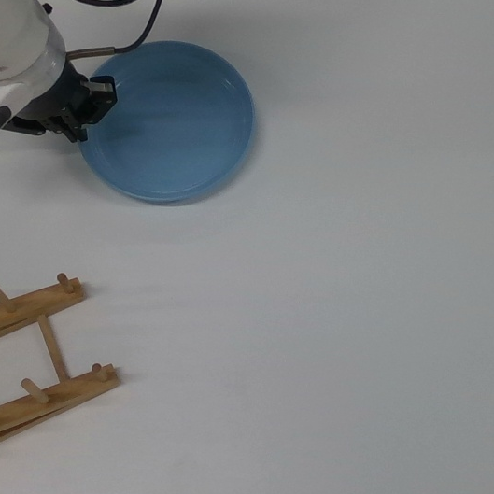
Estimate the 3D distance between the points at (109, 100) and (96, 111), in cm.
2.7
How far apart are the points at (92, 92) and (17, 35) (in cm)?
18.0
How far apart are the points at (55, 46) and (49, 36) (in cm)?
1.6
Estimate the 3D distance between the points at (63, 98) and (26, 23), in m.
0.128
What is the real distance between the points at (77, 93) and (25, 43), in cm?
14.1
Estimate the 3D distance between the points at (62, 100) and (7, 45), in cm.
12.9
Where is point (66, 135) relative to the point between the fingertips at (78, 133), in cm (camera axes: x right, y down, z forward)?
-1.0, 0.4, -1.5
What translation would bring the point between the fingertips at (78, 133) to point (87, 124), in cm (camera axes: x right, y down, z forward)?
1.3, -0.8, -1.7
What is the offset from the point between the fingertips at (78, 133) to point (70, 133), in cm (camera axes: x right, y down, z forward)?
-0.2, 0.2, -2.8
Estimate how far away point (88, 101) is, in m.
0.866
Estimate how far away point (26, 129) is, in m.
0.855
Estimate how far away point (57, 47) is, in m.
0.717
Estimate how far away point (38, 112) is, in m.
0.768
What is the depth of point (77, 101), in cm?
82.0
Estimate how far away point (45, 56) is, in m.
0.696
